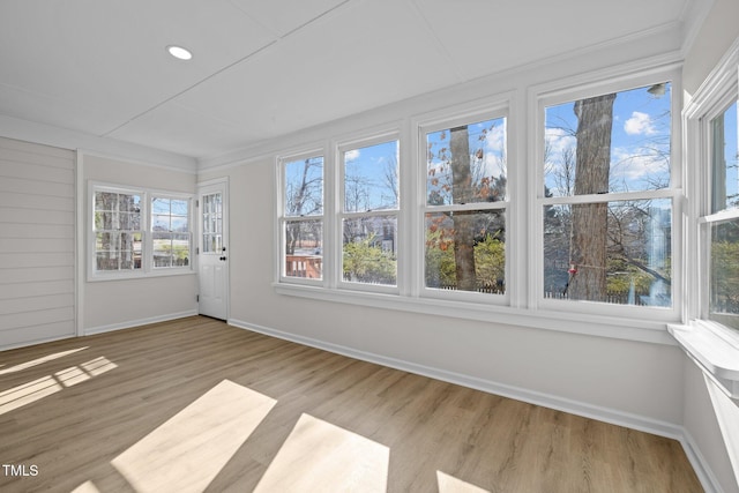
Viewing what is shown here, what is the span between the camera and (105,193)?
447 centimetres

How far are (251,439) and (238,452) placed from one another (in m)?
0.13

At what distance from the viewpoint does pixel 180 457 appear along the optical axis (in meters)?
1.86

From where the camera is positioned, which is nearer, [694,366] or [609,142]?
[694,366]

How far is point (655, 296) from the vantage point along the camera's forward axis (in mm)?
2148

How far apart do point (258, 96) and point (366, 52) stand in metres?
1.24

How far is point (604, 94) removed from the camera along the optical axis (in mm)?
2301

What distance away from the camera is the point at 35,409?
2.35 meters

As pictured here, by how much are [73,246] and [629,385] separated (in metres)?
5.95

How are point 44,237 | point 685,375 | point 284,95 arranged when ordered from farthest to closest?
point 44,237 > point 284,95 > point 685,375

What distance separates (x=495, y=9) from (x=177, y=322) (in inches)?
211

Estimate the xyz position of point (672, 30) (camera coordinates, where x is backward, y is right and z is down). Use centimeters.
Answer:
(-202, 190, -136)

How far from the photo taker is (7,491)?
1.59 m

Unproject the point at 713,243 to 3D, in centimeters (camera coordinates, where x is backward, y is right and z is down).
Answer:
(-178, 190, -2)

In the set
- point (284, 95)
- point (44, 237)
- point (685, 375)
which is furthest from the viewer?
point (44, 237)

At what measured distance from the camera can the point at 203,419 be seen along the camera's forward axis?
88.4 inches

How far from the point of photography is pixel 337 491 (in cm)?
161

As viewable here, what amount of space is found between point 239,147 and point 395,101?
2.61 m

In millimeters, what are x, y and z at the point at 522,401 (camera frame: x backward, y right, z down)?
(-2480, 1180, 1193)

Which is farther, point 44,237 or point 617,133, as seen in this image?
point 44,237

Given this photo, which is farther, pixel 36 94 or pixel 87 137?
pixel 87 137

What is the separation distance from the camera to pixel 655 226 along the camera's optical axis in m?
2.15

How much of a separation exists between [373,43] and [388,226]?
1623mm
